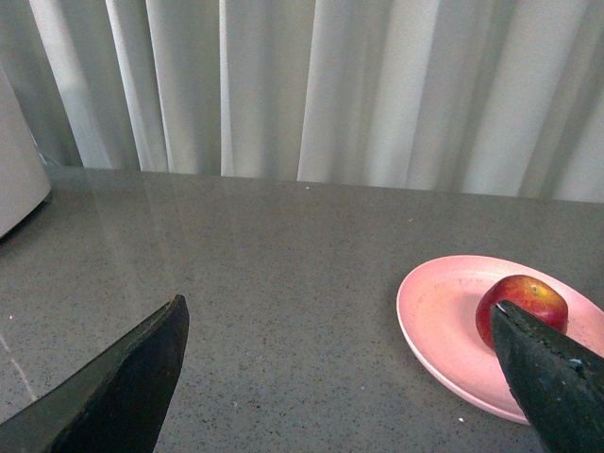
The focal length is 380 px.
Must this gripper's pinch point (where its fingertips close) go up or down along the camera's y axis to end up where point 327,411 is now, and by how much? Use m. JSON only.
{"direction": "down", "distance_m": 0.138}

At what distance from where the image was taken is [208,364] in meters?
0.374

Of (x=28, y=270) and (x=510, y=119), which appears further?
(x=510, y=119)

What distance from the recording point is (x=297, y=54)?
0.634 metres

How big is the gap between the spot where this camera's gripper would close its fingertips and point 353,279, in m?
0.397

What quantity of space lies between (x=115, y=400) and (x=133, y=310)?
0.409 m

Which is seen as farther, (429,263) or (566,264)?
(566,264)

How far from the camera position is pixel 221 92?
0.653m

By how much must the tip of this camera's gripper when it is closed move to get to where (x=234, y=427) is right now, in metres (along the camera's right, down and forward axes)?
(-0.066, 0.145, 0.217)

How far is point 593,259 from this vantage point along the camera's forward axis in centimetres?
53.5

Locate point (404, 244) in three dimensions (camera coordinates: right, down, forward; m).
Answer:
(0.154, 0.019, 0.564)

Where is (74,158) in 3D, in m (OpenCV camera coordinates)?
(-0.499, -0.163, 0.820)

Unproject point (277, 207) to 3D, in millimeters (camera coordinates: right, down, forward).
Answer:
(-41, -44, 663)

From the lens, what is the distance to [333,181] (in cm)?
75.5

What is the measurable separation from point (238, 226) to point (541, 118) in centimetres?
53.7

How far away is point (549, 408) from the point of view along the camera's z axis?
79 millimetres

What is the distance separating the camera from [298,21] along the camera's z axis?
0.606m

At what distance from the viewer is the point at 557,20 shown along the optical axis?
55.2 centimetres

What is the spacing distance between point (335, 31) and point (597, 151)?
504mm

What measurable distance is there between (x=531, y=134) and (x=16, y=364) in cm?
79.4

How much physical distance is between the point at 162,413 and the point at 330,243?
48.4 cm

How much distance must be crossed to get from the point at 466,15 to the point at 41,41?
733 mm

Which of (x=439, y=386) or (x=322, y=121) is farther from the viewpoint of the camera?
(x=322, y=121)

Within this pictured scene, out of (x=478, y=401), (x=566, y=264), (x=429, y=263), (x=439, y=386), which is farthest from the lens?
(x=566, y=264)

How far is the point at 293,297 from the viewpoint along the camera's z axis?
1.509ft

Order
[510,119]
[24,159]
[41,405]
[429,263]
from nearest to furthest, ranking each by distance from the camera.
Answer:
[41,405]
[429,263]
[24,159]
[510,119]

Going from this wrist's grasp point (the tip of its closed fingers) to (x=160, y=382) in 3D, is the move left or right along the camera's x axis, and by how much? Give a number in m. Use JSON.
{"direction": "left", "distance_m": 0.041}
